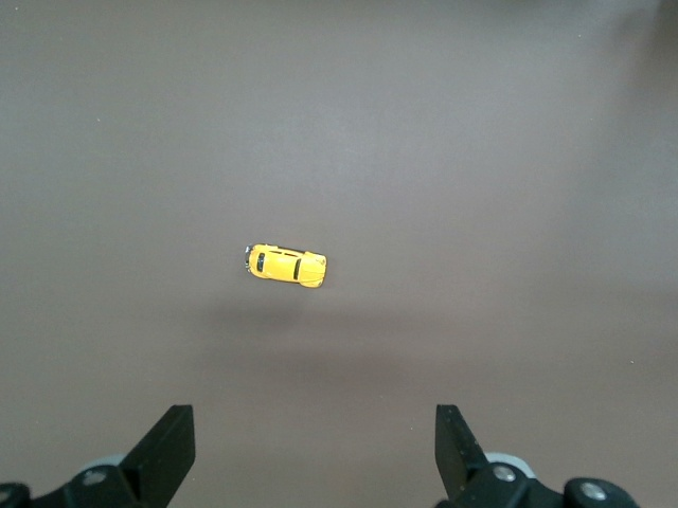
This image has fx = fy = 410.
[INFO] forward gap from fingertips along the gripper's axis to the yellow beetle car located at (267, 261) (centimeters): 39
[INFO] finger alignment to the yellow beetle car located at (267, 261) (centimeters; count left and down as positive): 9, -2
